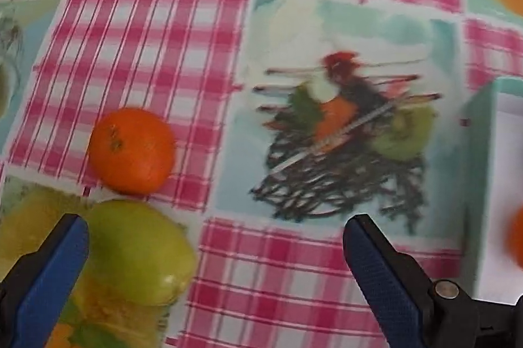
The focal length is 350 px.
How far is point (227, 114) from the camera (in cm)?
16.6
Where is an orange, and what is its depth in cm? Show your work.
Position in the image: (133, 150)
Endpoints: (90, 137), (174, 165)
Span in the image = √((174 - 90)² + (165 - 137)²) = 89 px
True span ≈ 3.8 cm
Distance = focal length × true span / span in the image = 350 × 3.8 / 89 = 14.9 cm
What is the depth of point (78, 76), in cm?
18.9
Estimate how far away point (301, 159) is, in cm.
15.2
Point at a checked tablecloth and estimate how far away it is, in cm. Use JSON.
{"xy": [306, 300], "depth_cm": 13.1}
